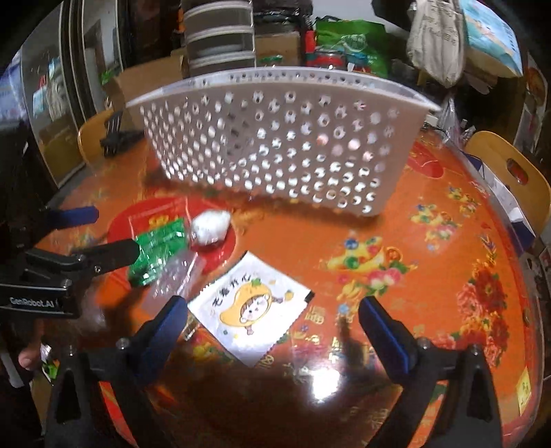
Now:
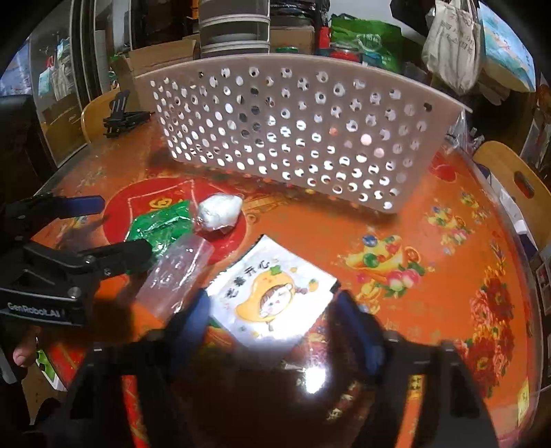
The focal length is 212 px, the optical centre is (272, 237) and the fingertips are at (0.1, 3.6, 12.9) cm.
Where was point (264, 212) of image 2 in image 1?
[252, 224]
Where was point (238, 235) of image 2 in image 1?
[228, 247]
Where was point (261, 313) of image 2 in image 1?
[241, 319]
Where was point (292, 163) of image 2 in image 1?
[274, 177]
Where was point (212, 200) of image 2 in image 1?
[203, 217]
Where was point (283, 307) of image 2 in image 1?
[261, 314]
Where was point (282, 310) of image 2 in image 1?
[260, 317]
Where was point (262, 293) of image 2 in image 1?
[243, 302]
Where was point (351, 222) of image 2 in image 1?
[334, 227]
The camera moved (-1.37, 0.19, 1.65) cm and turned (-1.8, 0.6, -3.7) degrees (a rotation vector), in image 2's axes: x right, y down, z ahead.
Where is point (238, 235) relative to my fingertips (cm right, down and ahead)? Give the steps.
Match in image 1: (228, 247)
Lens distortion: small
Without the rotation = (228, 247) rotated by (1.8, -0.6, 3.7) degrees = (225, 237)
Shift in x = 225 - 238 = -13 px
Pixels from centre = 225 - 272 = -47 px
Depth = (focal length * move right - pixels from centre * move ahead) / shift = (212 * (-1.37) - (-47) * 1.65) / (-13) = (-290.44 - (-77.55)) / (-13) = -212.89 / (-13) = 16.4 cm
Right of the camera = (x - centre x) * depth / focal length = (238 - 272) * 16.4 / 212 = -2.6 cm
Down from the camera = (y - centre y) * depth / focal length = (235 - 237) * 16.4 / 212 = -0.2 cm
Offset = (right, down, depth) - fingertips = (-2.6, -0.2, 16.4) - (0.1, 3.6, 12.9) = (-2.7, -3.8, 3.5) cm
Between the fingers? no
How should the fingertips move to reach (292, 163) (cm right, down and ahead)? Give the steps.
Match in image 1: (274, 177)
Lens distortion: too large to triangulate
Estimated depth ~ 16.6 cm
Right of the camera ~ 1.6 cm
Down from the camera ~ -6.1 cm
Offset = (right, down, depth) - fingertips = (1.6, -6.1, 16.6) - (0.1, 3.6, 12.9) = (1.5, -9.7, 3.7) cm
Between the fingers? no
